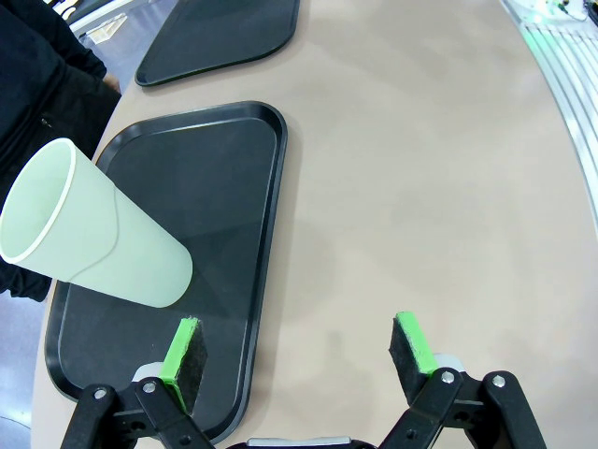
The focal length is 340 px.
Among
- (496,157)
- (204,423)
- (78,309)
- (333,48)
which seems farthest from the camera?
(333,48)

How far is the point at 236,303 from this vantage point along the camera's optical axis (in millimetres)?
274

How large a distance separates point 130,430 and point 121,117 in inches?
18.47

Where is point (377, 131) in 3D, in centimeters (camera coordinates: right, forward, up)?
(7.6, 31.0, 9.5)

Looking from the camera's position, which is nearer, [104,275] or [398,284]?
[104,275]

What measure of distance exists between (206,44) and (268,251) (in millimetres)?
365

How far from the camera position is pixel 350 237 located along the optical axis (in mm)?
274

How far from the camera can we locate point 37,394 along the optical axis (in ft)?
0.949

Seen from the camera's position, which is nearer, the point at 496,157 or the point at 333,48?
the point at 496,157

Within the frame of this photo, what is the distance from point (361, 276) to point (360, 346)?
0.054 m

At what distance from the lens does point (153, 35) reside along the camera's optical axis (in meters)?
2.313

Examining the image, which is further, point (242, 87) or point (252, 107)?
point (242, 87)

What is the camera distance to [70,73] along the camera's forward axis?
0.437 meters

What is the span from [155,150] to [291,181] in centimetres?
18.6

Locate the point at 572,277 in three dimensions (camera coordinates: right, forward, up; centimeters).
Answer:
(22.1, 20.9, -3.8)

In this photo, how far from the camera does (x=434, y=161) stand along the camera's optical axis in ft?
0.927

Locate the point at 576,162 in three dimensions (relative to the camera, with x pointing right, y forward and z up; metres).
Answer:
(0.267, 0.243, 0.066)

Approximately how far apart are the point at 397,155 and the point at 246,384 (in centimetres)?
23.3

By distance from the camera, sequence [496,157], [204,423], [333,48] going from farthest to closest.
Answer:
[333,48]
[496,157]
[204,423]

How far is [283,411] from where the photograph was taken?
0.756 ft

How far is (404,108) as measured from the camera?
0.314 m

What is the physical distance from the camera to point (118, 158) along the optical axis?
0.395 meters

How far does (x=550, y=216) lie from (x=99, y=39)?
394.6cm
